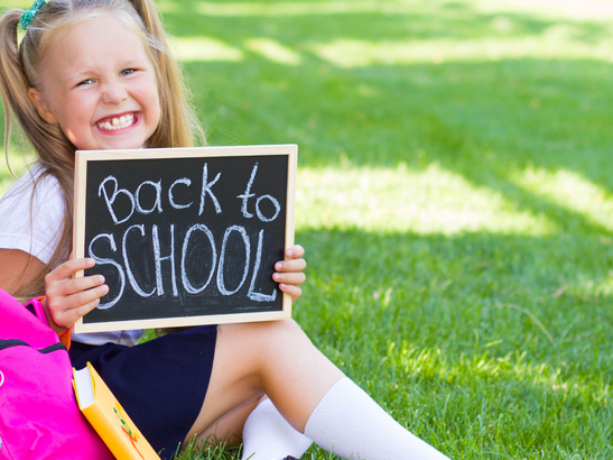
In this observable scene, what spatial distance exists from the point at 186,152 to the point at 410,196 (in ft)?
10.9

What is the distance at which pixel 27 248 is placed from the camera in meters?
2.49

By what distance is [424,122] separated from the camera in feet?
24.8

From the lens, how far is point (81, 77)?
8.45 feet

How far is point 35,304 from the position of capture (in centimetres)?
239

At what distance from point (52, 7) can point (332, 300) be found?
171 cm

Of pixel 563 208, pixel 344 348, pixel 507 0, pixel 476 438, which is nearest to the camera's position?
pixel 476 438

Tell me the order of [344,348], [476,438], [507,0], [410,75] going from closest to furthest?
[476,438] < [344,348] < [410,75] < [507,0]

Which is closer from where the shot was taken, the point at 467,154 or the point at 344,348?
the point at 344,348

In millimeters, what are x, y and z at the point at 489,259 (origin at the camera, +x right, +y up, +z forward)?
(800, -130, 4651)

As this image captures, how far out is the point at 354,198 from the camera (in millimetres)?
5554

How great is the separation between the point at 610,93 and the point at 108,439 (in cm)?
737

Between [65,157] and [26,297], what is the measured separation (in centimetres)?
37

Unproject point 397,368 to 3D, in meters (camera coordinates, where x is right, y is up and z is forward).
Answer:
(0.28, -0.43, 3.32)

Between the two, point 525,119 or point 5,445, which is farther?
point 525,119

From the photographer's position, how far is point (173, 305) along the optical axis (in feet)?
8.07

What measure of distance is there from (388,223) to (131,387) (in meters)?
2.80

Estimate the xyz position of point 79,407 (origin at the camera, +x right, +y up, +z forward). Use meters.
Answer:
(-0.48, -0.37, 2.20)

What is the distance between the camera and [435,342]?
11.7 ft

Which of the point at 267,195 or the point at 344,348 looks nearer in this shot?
the point at 267,195

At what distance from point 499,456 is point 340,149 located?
13.5ft

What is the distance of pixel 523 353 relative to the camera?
3.50 metres

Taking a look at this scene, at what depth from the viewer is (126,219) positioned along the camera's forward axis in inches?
94.6
